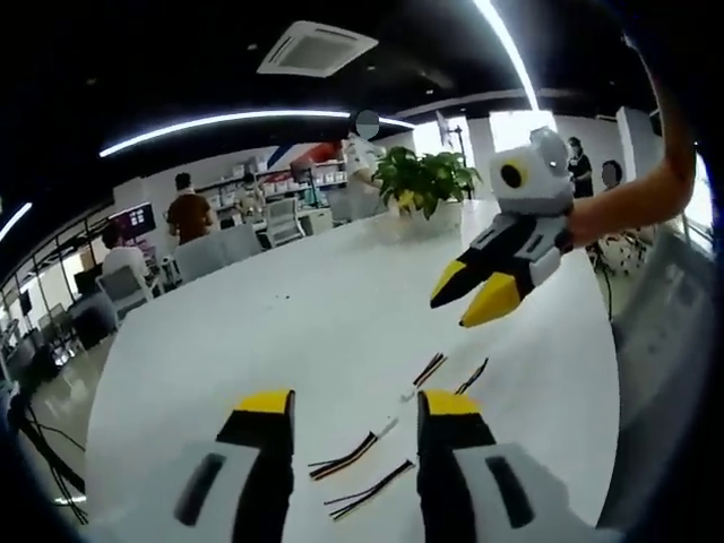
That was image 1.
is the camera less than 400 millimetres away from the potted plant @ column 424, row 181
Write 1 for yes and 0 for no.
0
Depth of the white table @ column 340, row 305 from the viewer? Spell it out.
four hundred thirty-three millimetres
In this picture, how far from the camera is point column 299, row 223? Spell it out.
three thousand five hundred ninety-four millimetres
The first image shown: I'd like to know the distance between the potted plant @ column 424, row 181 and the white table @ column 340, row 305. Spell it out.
five hundred twenty-four millimetres
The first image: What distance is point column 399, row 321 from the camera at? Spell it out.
three hundred fifty-two millimetres
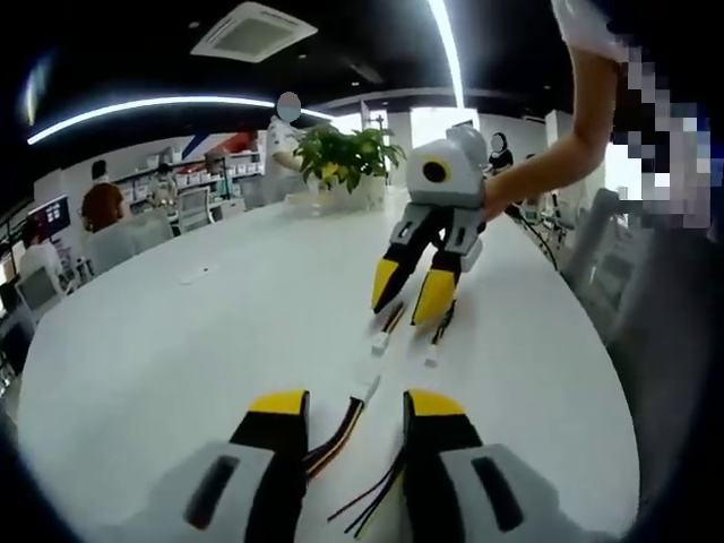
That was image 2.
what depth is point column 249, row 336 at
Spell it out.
two hundred ten millimetres
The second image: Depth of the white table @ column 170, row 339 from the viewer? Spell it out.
one hundred ninety-nine millimetres
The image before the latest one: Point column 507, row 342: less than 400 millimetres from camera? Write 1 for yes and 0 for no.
1
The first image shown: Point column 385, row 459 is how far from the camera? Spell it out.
one hundred fifty-six millimetres
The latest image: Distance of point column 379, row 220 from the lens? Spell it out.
six hundred forty-one millimetres
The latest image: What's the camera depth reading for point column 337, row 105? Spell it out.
four thousand seven hundred twenty-three millimetres
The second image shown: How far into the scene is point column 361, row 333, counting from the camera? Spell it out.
two hundred nine millimetres
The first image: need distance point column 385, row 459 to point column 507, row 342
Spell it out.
two hundred four millimetres
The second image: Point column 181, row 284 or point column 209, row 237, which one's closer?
point column 181, row 284
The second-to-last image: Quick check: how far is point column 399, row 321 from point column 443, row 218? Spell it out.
five hundred thirty-five millimetres
